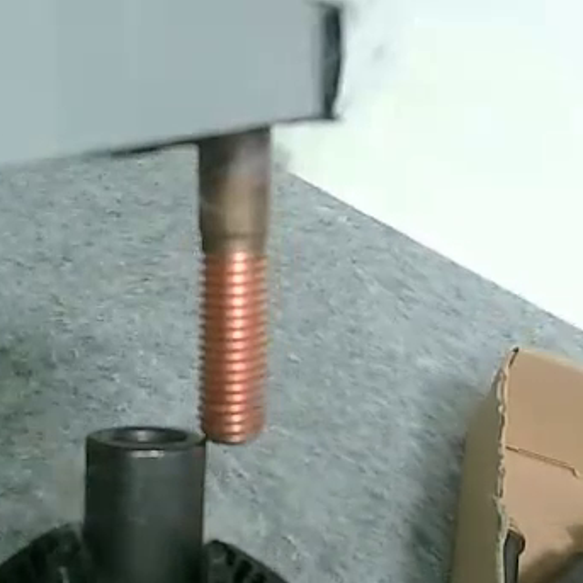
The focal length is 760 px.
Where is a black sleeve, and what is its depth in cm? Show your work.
Pixel: (143, 539)
Edges: (80, 552), (203, 552)
Span in pixels = 203 - 80 = 123 px
True span ≈ 1.8 cm
Depth = focal length * true span / span in pixels = 760 * 1.8 / 123 = 11.1 cm
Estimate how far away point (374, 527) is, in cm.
30.4
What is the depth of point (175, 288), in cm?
40.7
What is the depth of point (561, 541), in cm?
31.5
